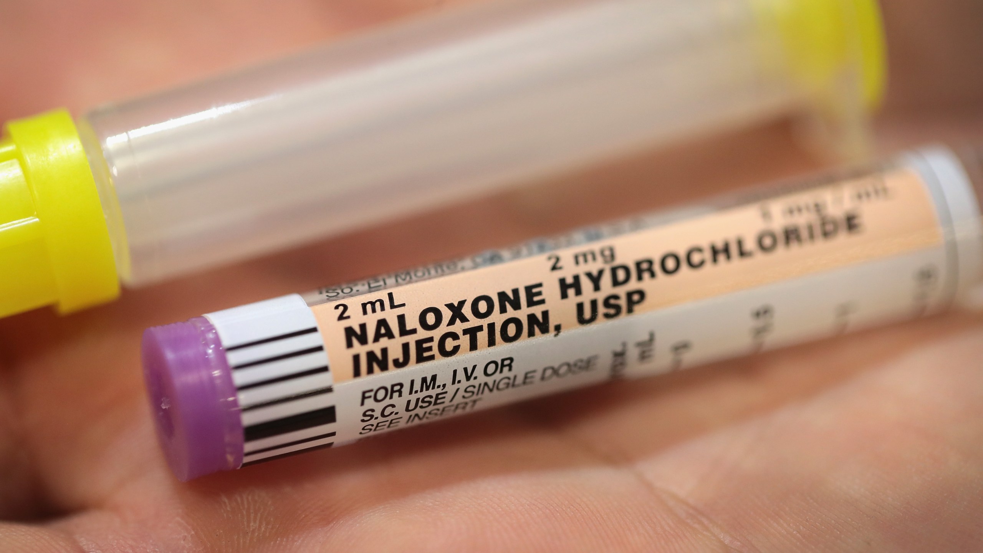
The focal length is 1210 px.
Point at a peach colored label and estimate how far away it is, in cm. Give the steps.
Position in the image: (631, 272)
Edges: (326, 345), (931, 203)
Span in the image = √((931 − 326)² + (345 − 203)²) = 621 px
Actual span ≈ 5.2 cm
Distance from the camera = focal length × actual span ÷ span in the image = 1210 × 5.2 ÷ 621 = 10.1 cm
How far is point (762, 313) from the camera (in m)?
0.104
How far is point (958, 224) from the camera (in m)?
0.108
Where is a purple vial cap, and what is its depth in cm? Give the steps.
Position in the image: (192, 398)
Edges: (176, 323), (209, 472)
Span in the image = √((209 − 176)² + (472 − 323)²) = 153 px
Actual span ≈ 1.1 cm
Distance from the camera = focal length × actual span ÷ span in the image = 1210 × 1.1 ÷ 153 = 8.7 cm
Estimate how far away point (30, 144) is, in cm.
9.7
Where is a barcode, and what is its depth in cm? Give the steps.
Position in the image: (277, 378)
Edges: (262, 303), (295, 451)
Span in the image = √((295 − 262)² + (451 − 303)²) = 152 px
Actual span ≈ 1.1 cm
Distance from the camera = focal length × actual span ÷ span in the image = 1210 × 1.1 ÷ 152 = 8.8 cm
